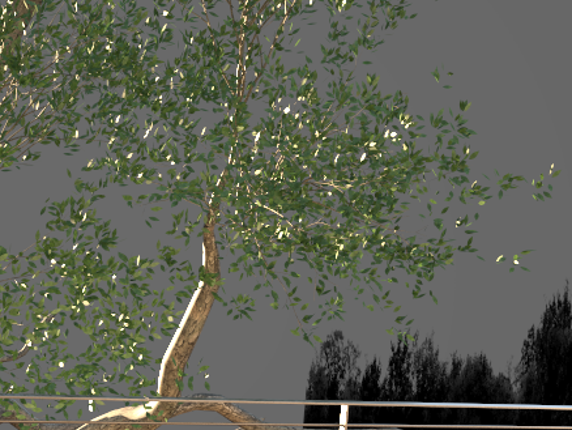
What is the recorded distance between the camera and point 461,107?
7629mm

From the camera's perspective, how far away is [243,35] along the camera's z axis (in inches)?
316

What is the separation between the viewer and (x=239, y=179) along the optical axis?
20.8 ft

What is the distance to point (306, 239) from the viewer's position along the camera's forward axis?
7.08m

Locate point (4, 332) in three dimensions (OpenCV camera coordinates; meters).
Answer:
(-1.62, 0.68, 6.57)

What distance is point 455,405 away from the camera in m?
4.69

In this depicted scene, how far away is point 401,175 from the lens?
307 inches

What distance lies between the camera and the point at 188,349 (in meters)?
9.67

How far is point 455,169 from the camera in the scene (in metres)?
6.71

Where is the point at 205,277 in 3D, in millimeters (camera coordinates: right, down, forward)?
(-563, 439, 8030)

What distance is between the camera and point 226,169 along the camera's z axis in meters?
8.25
